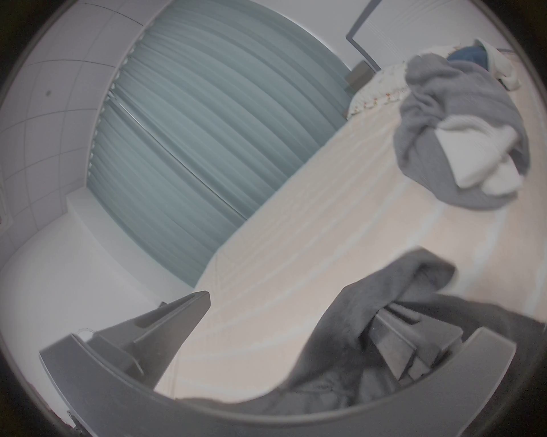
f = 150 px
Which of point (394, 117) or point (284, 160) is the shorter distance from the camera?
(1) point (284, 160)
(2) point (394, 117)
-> 2
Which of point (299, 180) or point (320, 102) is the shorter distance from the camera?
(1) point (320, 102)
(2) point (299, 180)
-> 2
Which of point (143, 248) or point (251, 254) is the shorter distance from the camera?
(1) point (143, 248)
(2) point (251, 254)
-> 2
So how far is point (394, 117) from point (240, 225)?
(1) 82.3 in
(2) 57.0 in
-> 2
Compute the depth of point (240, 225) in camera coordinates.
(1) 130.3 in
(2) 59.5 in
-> 2
